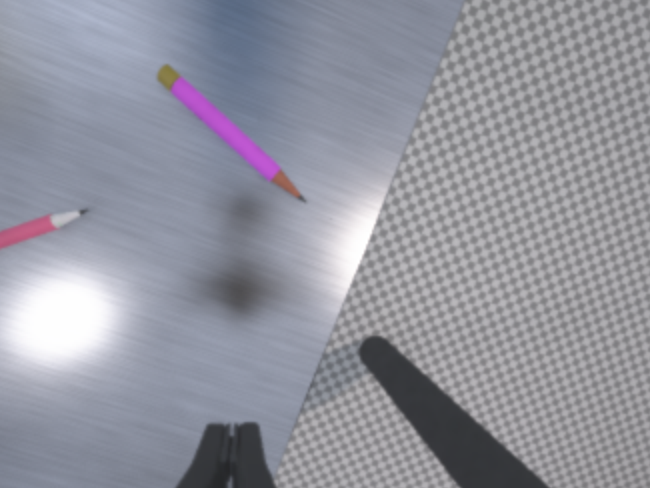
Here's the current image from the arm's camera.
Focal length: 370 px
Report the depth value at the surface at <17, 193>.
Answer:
17.9 cm
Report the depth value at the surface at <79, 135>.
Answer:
18.4 cm
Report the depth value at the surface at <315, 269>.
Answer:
21.7 cm
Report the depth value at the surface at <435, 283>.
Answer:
103.5 cm
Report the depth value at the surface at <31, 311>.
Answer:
18.4 cm
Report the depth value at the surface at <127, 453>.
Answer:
20.1 cm
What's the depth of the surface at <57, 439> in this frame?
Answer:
19.2 cm
